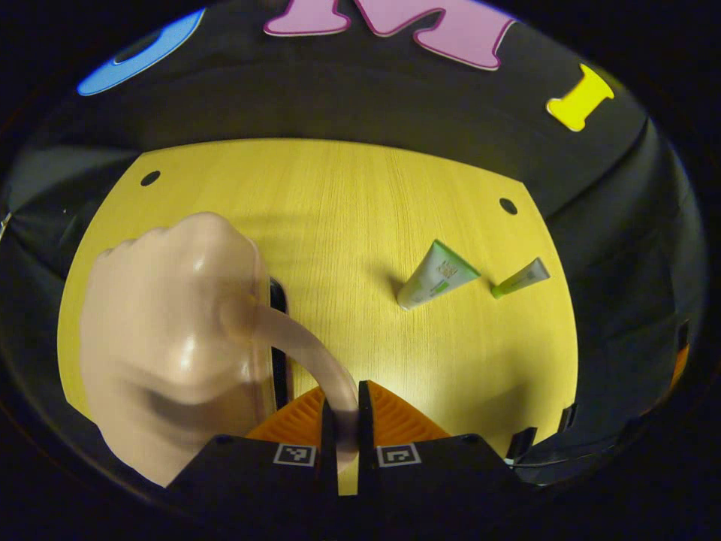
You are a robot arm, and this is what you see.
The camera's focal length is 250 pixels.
Query: What depth does the camera see pixel (466, 252) at in cm?
Result: 38.6 cm.
Query: Do you see a thinner yellow-green tube anywhere?
Result: yes
Query: Where in the image can you see the yellow table?
Result: (334, 195)
Query: Pixel (313, 140) to pixel (327, 223), how far in cm?
Result: roughly 26.2 cm
